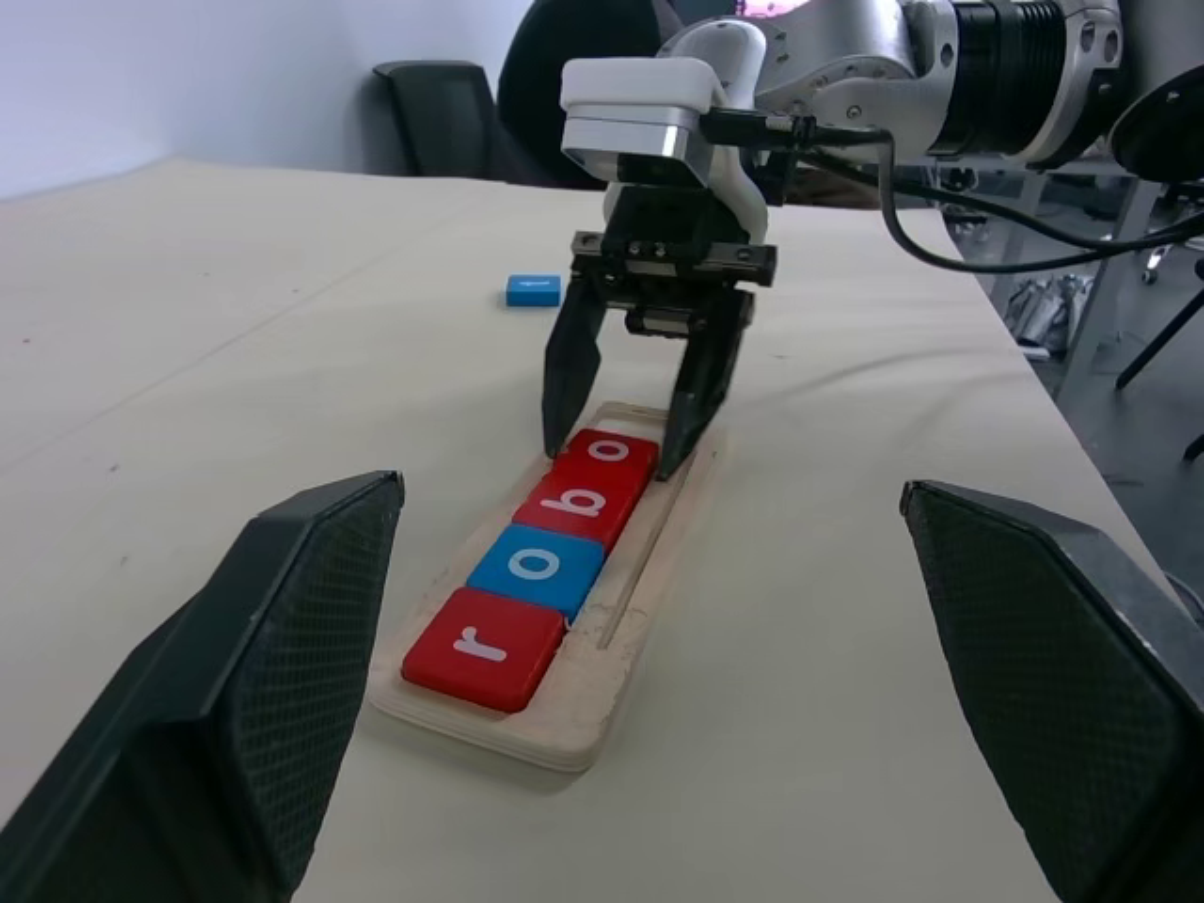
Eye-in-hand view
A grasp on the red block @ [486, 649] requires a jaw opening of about 3.3 centimeters.
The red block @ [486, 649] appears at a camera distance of 18.6 centimeters.
